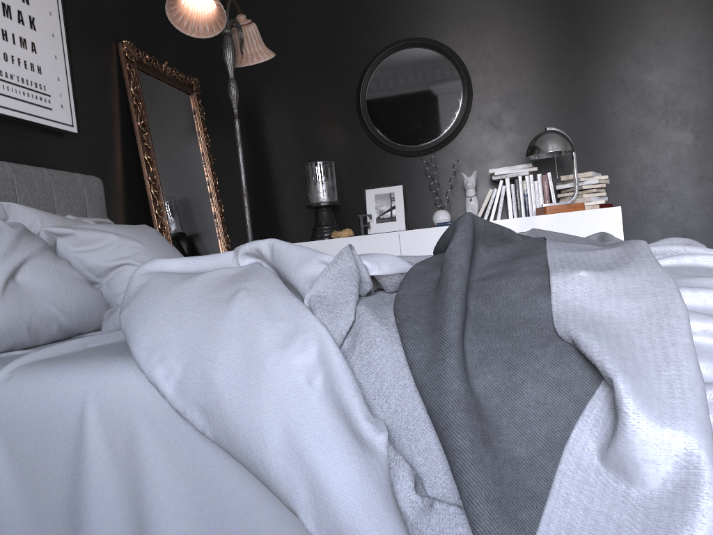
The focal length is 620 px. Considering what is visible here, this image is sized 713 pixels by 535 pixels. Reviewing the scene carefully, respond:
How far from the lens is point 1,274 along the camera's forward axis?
1.69 m

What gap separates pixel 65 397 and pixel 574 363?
1.02 meters

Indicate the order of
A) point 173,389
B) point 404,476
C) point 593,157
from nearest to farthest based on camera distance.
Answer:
1. point 404,476
2. point 173,389
3. point 593,157

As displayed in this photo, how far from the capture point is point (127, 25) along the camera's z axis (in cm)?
386

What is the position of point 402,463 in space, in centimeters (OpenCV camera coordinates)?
(7, 28, 93)

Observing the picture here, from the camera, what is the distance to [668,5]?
4.49 m

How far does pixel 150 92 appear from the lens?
13.0ft

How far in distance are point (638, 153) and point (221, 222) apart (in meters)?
3.15

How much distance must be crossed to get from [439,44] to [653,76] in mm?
1601

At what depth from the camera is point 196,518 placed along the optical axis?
1256mm

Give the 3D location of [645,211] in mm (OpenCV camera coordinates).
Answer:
(2155, -511, 4609)

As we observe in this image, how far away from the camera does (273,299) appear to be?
132cm

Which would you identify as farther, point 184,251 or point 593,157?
point 593,157

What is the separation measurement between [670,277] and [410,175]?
397cm

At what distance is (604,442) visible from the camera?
2.95 feet

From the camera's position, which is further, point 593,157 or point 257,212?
point 257,212

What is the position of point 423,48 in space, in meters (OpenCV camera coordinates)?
(0.53, -1.81, 4.84)

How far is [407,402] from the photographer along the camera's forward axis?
1043 mm

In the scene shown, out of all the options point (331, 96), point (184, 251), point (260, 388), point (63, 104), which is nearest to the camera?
point (260, 388)

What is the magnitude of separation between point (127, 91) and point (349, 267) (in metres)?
2.93

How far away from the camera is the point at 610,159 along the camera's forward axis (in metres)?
4.64

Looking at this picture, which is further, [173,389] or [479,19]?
[479,19]

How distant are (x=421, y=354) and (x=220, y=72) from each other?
15.5 feet
